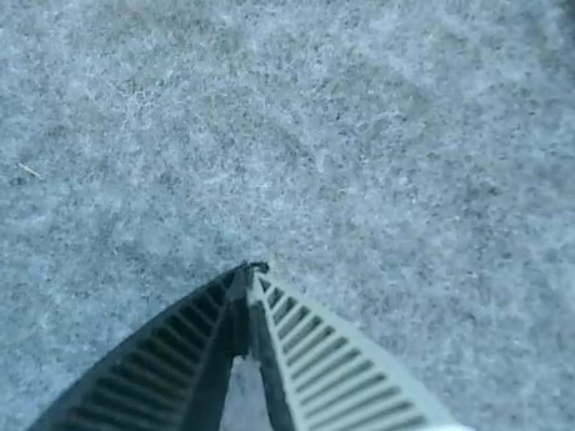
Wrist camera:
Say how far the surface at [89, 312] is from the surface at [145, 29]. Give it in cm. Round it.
About 7 cm apart.

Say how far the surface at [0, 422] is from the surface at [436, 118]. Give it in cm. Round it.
About 12 cm apart.

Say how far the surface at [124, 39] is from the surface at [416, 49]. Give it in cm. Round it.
About 7 cm apart.

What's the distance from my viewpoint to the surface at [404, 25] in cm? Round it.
Maybe 14 cm.

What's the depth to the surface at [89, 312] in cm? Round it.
The camera is 13 cm from the surface at [89, 312].

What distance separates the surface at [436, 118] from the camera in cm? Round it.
Around 13 cm.

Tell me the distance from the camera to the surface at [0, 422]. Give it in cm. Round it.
Roughly 13 cm.

